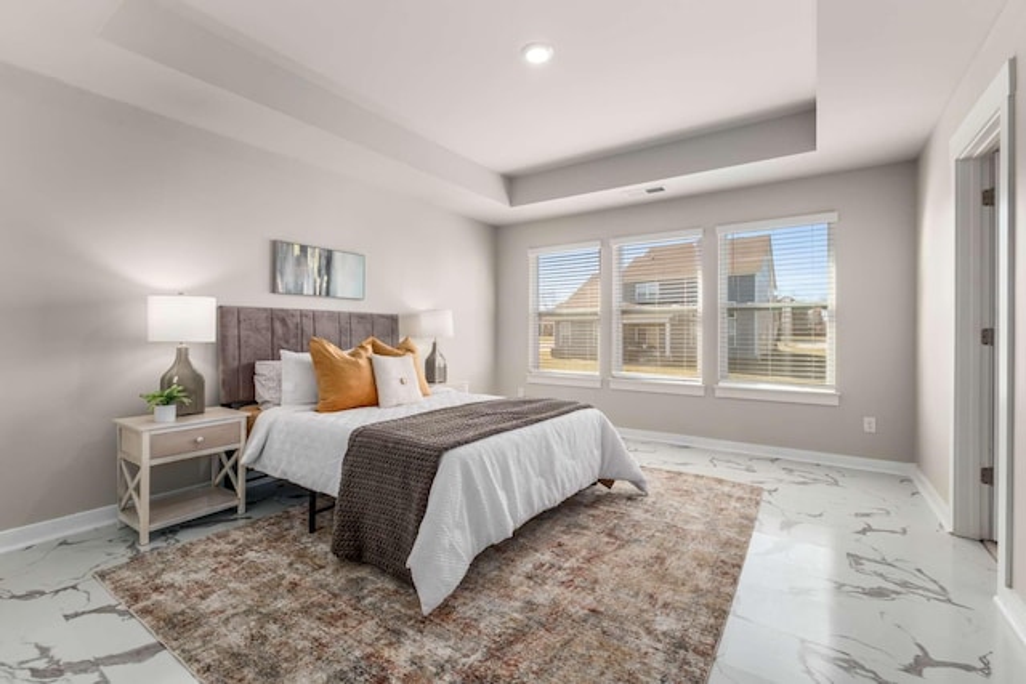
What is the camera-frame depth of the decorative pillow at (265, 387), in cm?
339.5
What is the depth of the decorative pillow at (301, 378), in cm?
331.4
